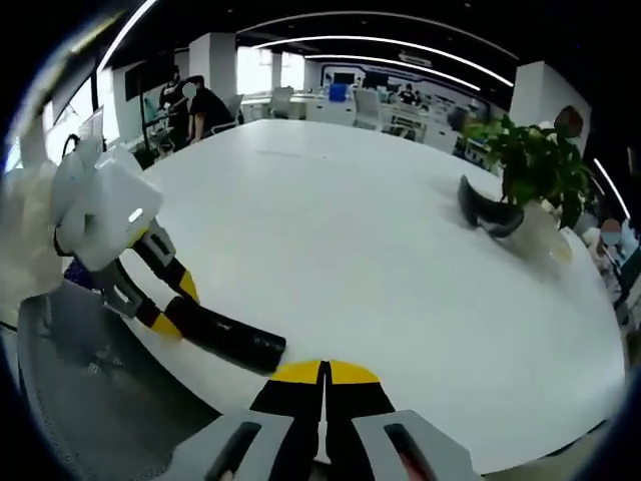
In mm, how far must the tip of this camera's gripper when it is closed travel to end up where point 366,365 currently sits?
80

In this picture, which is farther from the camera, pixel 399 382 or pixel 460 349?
pixel 460 349

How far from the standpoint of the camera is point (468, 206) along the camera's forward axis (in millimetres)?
342

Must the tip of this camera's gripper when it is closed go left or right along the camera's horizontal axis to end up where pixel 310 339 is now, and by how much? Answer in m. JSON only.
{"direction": "left", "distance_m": 0.022}

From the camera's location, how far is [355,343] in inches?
7.86

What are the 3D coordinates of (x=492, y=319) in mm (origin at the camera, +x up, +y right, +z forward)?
(-85, 238, 215)

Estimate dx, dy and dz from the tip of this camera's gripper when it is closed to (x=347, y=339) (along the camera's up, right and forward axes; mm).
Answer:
(-27, 14, 75)

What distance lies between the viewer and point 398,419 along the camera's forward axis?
4.9cm

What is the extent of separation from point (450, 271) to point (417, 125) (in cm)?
259.1

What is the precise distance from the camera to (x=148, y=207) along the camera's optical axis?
9.3cm

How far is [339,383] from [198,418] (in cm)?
16.4

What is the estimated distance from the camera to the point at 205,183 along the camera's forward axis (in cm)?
42.9

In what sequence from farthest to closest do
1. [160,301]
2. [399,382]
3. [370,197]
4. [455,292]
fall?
[370,197] → [455,292] → [160,301] → [399,382]

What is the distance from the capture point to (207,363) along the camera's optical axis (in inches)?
6.70

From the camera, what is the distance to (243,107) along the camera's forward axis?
2359mm

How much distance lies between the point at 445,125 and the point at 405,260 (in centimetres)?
270.7

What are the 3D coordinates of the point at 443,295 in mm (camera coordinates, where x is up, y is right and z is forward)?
(-49, 161, 244)

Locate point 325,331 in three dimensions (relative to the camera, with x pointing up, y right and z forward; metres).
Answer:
(-0.075, 0.003, 0.208)

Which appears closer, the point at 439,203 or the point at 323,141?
the point at 439,203

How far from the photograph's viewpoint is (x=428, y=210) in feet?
1.265

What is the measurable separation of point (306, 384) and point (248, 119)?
333.3cm

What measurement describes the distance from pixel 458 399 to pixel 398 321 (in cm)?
11.8

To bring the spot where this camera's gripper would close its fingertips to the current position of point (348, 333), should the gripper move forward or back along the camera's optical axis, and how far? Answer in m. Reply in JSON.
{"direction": "forward", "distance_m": 0.080}

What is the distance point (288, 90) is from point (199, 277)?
9.950ft

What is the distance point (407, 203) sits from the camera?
15.60 inches

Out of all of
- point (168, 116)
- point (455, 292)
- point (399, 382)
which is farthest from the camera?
point (168, 116)

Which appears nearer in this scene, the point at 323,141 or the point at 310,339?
the point at 310,339
